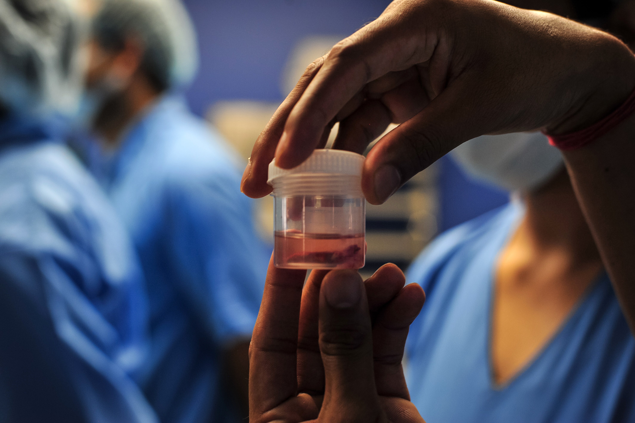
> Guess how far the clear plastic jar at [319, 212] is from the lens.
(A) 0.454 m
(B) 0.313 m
B
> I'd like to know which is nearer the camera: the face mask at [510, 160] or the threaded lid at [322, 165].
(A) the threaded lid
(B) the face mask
A
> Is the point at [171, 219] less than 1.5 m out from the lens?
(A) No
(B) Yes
B
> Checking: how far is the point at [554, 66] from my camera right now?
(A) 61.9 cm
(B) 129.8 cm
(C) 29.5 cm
C
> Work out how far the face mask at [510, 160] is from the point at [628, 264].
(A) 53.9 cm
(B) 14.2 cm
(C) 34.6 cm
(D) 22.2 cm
D
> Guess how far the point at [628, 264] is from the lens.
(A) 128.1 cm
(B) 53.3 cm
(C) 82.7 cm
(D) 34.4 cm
D
